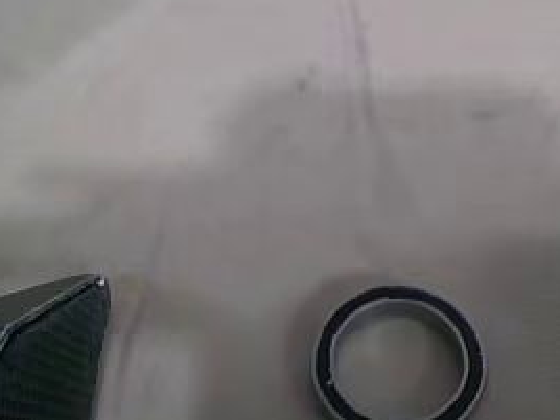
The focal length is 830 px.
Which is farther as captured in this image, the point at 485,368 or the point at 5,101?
the point at 5,101

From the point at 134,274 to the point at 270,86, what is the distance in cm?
3.7

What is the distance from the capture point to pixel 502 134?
0.119m

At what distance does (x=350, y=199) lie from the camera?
0.377 ft

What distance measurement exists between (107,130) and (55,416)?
0.053 metres

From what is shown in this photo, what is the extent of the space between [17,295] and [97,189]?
0.031m

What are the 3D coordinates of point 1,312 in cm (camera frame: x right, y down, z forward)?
(-2.8, 1.0, 8.3)

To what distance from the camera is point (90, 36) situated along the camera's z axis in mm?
137

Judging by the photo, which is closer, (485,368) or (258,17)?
(485,368)

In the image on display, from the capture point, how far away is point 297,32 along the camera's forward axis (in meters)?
0.134

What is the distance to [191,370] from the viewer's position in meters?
0.102

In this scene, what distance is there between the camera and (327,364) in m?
0.099

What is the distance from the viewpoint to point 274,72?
12.9cm

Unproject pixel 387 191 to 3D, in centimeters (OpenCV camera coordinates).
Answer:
(1.5, -0.3, 11.5)

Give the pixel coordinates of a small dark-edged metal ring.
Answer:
[400, 366]

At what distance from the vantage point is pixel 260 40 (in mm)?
134

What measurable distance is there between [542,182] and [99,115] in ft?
0.216
